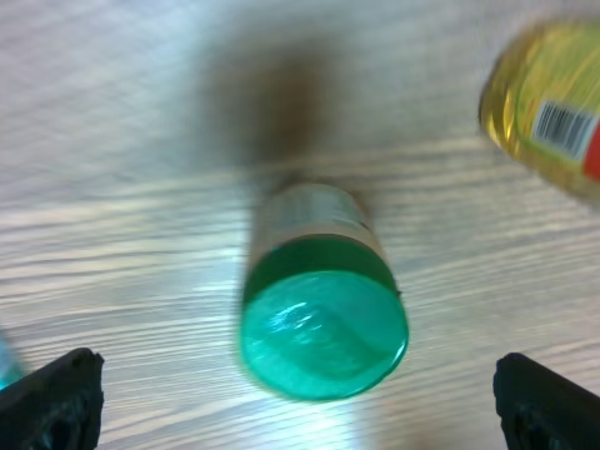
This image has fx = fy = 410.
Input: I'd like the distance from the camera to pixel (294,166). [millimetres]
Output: 210
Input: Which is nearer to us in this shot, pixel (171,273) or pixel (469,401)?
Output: pixel (171,273)
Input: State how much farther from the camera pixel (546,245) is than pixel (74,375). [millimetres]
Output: 152
